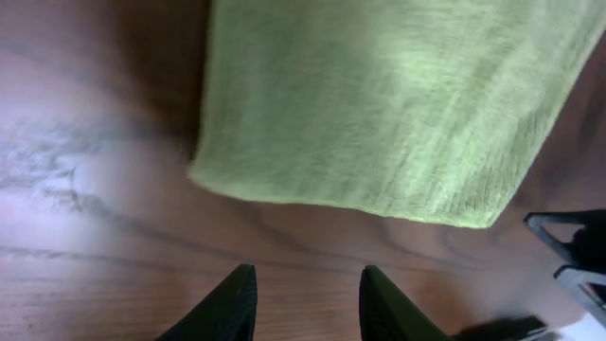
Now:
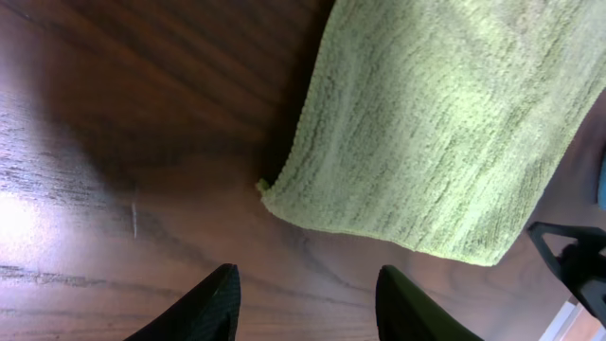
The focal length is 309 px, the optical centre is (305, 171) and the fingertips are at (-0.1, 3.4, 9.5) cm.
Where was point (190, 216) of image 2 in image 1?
[128, 195]
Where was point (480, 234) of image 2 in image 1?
[468, 196]
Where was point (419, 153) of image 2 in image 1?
[367, 120]
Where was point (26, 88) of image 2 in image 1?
out of view
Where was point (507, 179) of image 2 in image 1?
[495, 137]
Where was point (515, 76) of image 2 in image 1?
[473, 27]
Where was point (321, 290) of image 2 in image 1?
[285, 257]
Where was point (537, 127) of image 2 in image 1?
[522, 78]
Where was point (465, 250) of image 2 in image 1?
[451, 213]
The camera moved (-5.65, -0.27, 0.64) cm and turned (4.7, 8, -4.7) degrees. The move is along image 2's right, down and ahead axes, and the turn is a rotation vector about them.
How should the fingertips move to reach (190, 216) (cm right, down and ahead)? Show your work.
Same point in image 1: (128, 195)
Lens distortion: small
Without the rotation = (128, 195) rotated by (-4.7, -8, 4.7) degrees = (61, 206)
Parallax in x = 61 - 190 = -129 px
Pixels from centre = 61 - 305 = -244 px
Depth = (focal length · move right - pixels from centre · move ahead) / parallax = (309 · (-5.65) - (-244) · 0.64) / (-129) = (-1745.85 - (-156.16)) / (-129) = -1589.69 / (-129) = 12.3 cm
Right of the camera = (x - centre x) · depth / focal length = (190 - 305) · 12.3 / 309 = -4.6 cm
Down from the camera = (y - centre y) · depth / focal length = (216 - 171) · 12.3 / 309 = 1.8 cm
From the fingertips = (right, down, depth) - fingertips = (-4.6, 1.8, 12.3) - (-0.1, 3.4, 9.5) = (-4.5, -1.6, 2.8) cm
Between the fingers? no
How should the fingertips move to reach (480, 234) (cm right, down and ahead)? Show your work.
Same point in image 1: (468, 196)
Lens distortion: small
Without the rotation = (468, 196) rotated by (-4.7, -8, 4.7) degrees = (414, 230)
Parallax in x = 414 - 480 = -66 px
Pixels from centre = 414 - 305 = 109 px
Depth = (focal length · move right - pixels from centre · move ahead) / parallax = (309 · (-5.65) - 109 · 0.64) / (-66) = (-1745.85 - 69.76) / (-66) = -1815.61 / (-66) = 27.5 cm
Right of the camera ≈ 15.7 cm
Down from the camera ≈ 5.7 cm
From the fingertips = (right, down, depth) - fingertips = (15.7, 5.7, 27.5) - (-0.1, 3.4, 9.5) = (15.8, 2.3, 18.0) cm
Between the fingers? no
